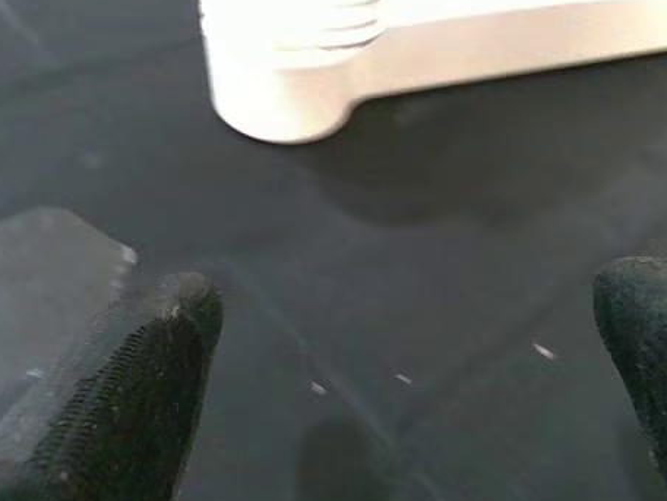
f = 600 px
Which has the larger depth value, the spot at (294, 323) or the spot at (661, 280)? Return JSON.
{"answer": "spot at (294, 323)"}

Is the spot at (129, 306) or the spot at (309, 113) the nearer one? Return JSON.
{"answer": "spot at (129, 306)"}

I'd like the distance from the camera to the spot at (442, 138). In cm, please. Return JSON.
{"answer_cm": 23.2}

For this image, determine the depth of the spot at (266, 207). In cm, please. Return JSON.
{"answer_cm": 20.0}

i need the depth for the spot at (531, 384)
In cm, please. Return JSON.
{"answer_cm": 17.1}

